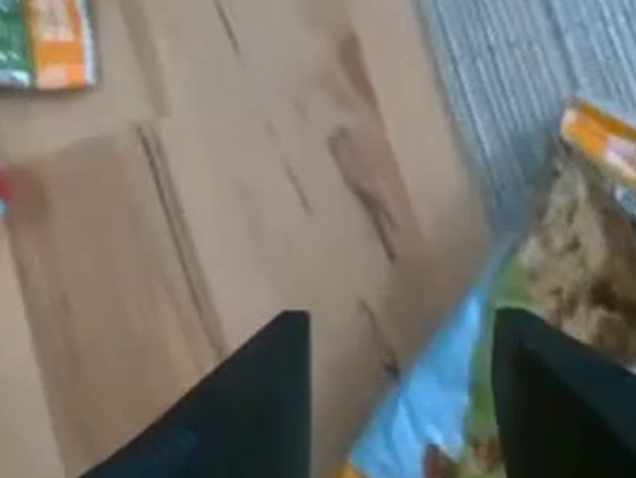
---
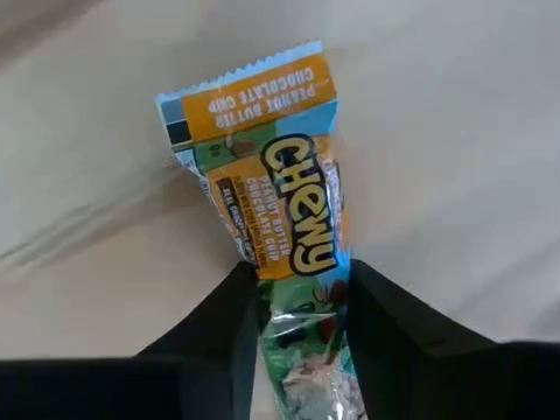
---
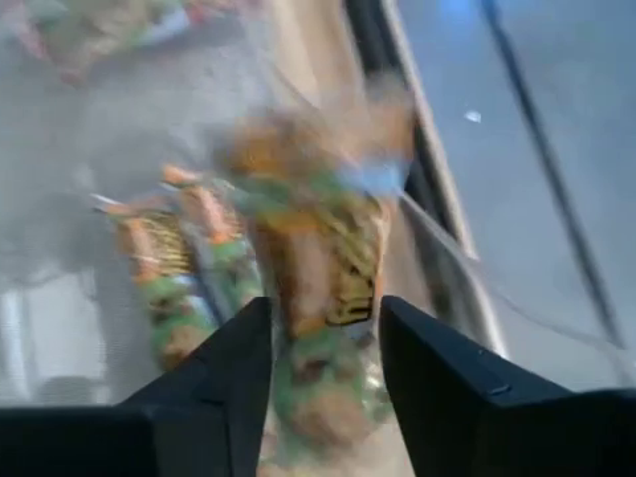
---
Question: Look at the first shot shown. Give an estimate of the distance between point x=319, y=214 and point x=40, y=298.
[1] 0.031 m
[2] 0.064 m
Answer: 2

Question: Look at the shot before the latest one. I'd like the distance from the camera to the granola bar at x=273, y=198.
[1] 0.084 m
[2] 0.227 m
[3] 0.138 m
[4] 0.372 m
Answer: 1

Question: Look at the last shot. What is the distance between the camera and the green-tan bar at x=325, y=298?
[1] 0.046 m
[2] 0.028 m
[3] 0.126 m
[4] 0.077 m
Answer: 3

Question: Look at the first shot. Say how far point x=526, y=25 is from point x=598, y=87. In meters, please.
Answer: 0.020 m.

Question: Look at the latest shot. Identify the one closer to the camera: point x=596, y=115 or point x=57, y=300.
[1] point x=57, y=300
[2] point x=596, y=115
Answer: 1

